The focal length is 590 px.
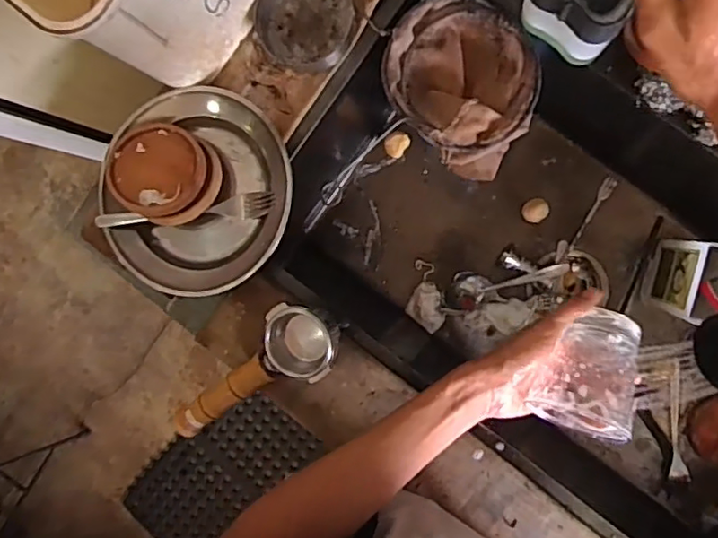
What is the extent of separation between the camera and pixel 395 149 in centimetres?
81.3

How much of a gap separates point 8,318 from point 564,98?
1729mm

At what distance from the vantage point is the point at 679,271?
0.672m

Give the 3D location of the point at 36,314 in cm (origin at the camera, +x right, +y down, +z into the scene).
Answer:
(-97.5, 13.7, 181.8)

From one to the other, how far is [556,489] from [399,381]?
0.628 feet

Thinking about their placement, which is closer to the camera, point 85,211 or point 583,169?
point 85,211

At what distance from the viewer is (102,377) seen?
5.956 ft

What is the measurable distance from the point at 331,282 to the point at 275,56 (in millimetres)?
332

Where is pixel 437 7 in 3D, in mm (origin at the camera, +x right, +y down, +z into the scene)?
(79, -264, 595)

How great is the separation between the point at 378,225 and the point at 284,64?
284mm

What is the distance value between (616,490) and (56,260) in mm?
1636

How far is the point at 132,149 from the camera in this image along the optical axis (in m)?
0.619

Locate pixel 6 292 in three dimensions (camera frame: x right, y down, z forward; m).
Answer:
(-1.079, 0.073, 1.846)

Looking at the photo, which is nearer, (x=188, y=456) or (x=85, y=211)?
(x=85, y=211)

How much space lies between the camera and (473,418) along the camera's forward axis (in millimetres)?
547

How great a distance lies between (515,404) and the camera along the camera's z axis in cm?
55.4

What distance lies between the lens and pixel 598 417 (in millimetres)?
495

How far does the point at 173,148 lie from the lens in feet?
2.030

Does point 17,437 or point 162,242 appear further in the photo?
point 17,437

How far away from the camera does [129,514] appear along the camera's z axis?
5.915ft

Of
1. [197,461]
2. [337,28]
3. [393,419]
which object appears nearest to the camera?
[393,419]

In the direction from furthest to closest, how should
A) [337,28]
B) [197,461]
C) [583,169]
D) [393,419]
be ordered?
[197,461]
[583,169]
[337,28]
[393,419]

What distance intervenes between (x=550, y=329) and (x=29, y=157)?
182.0cm
